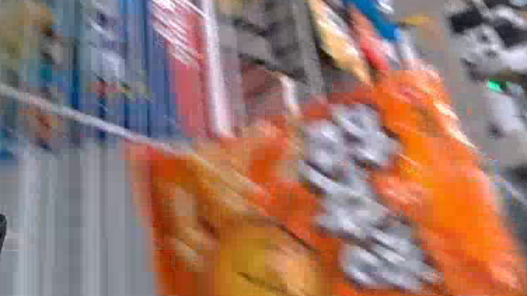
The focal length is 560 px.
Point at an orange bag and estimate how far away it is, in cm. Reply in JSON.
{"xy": [283, 241], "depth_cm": 33.0}
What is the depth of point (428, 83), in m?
0.388
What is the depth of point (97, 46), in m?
0.483
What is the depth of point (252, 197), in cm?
34.5
